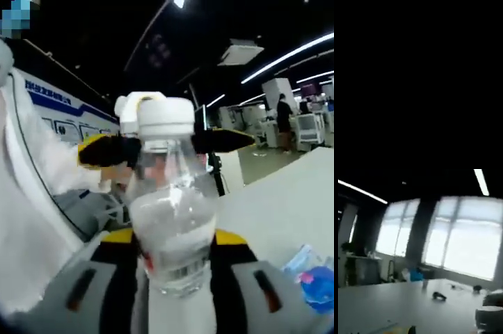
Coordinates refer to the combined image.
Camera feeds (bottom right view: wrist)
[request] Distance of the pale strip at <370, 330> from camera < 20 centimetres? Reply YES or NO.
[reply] NO.
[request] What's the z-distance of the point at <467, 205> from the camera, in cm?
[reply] 270.8 centimetres from the camera.
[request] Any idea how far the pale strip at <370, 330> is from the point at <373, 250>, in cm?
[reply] I get 430.7 centimetres.
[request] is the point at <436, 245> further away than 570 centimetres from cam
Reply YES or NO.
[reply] NO.
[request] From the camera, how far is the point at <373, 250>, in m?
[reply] I'd estimate 4.453 metres.
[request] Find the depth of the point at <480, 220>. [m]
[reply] Roughly 2.488 metres from the viewpoint.
